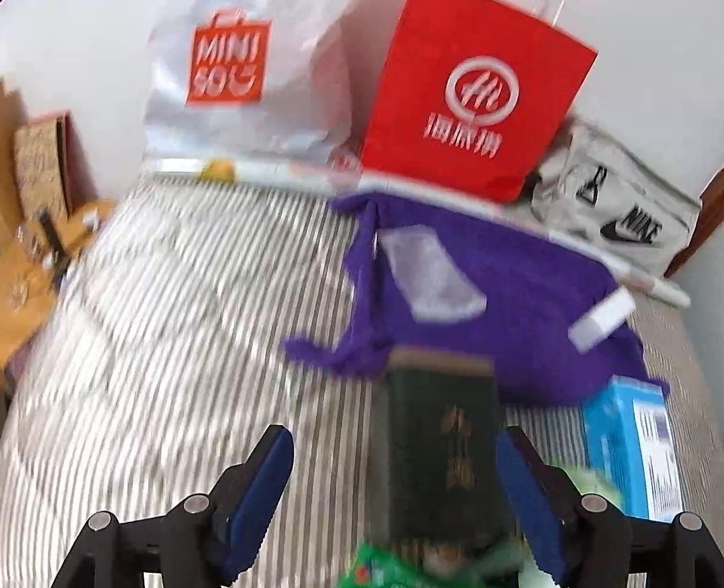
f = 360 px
Is point (469, 227) nearer the camera than point (88, 266), or is it the reverse?
Point (88, 266), it seems.
Is point (251, 267) nearer the camera than point (488, 236), or is it the reverse?
Point (251, 267), it seems.
Is point (88, 284) nearer the camera than point (575, 147), or is it the reverse?
Point (88, 284), it seems.
Is point (122, 453) less than 0.09 m out from the lens? Answer yes or no.
No.
